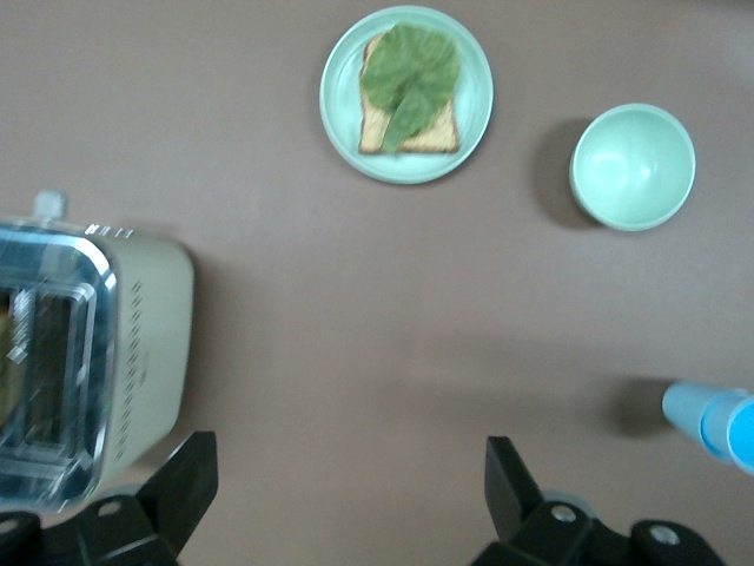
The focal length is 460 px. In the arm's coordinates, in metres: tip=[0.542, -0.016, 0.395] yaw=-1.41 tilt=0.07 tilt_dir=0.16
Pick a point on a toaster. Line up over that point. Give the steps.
Toaster: at (96, 297)
Where the gripper would land: (373, 334)
Gap right in the image ≈ -0.233 m
Gap up in the image ≈ 0.056 m
Image right, in the arm's axes = (cos(yaw), sin(yaw)) = (cos(-1.41), sin(-1.41)) = (0.160, -0.987)
Image up, in the arm's axes = (-sin(yaw), cos(yaw)) = (0.987, 0.160)
Move = gap right × image right + gap up × image up = -0.233 × (0.160, -0.987) + 0.056 × (0.987, 0.160) = (0.018, 0.239) m
Target = tip + move = (0.542, -0.016) + (0.018, 0.239) = (0.560, 0.223) m
Length of the move = √(0.018² + 0.239²) = 0.240 m
Lined up to begin with (within 0.02 m)? 0.240 ≥ 0.02, so no
